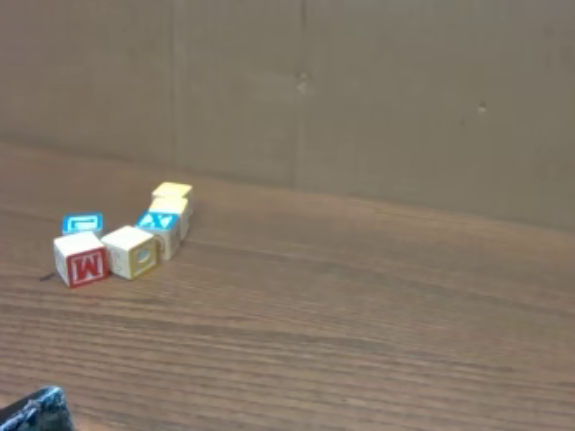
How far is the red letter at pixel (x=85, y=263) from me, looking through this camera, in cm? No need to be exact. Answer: The camera is 45 cm from the red letter at pixel (x=85, y=263).
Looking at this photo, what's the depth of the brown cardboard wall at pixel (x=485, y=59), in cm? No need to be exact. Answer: About 54 cm from the camera.
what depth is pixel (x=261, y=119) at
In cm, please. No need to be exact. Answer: The depth is 64 cm.
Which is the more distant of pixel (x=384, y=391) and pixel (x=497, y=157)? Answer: The more distant is pixel (x=497, y=157).
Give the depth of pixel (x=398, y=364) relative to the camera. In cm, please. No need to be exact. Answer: That's 38 cm.
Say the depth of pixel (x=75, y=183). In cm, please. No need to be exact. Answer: Its depth is about 64 cm.
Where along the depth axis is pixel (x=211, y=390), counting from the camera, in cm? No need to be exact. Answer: I'd say 36 cm.
